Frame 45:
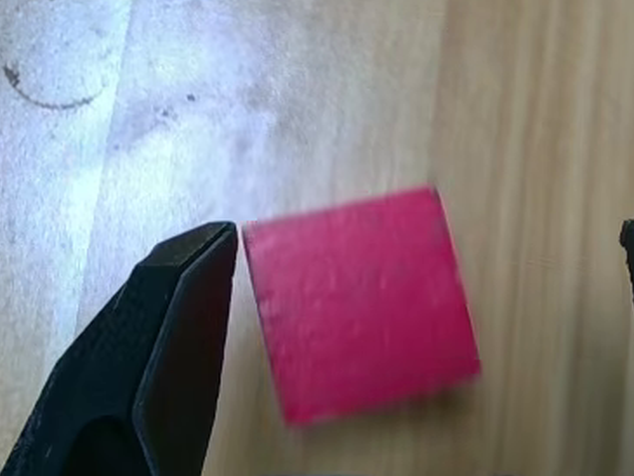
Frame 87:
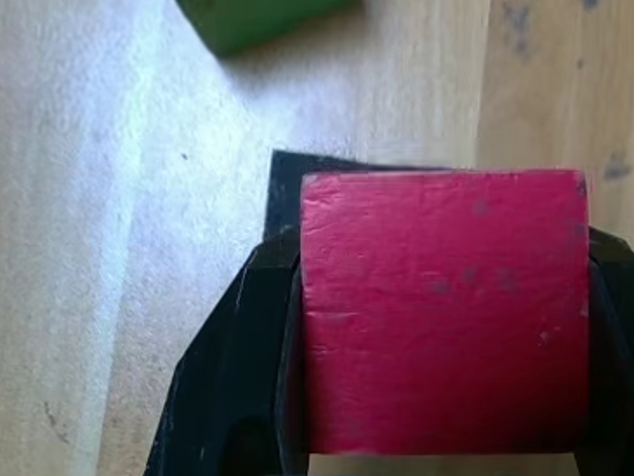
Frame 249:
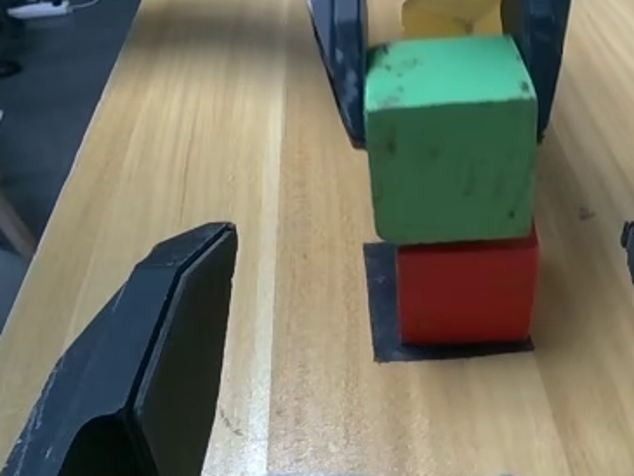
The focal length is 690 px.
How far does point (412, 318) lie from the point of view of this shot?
about 20.2 cm
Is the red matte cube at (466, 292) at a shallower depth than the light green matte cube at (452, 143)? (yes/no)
no
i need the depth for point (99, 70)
about 183.1 cm
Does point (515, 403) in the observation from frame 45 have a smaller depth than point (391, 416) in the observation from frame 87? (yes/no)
no
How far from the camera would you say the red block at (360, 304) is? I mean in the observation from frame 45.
about 12.3 cm
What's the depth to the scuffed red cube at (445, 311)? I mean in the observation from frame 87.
about 9.3 cm
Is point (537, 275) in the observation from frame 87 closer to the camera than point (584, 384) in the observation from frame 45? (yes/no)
yes
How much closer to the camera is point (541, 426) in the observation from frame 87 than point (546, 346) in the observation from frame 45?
7.1 cm
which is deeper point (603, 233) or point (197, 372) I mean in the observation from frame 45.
point (603, 233)
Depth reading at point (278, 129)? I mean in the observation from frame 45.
about 16.7 cm
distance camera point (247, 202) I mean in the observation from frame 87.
about 16.2 cm
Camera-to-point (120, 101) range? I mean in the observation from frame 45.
about 16.6 cm
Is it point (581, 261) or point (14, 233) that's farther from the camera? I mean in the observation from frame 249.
point (14, 233)
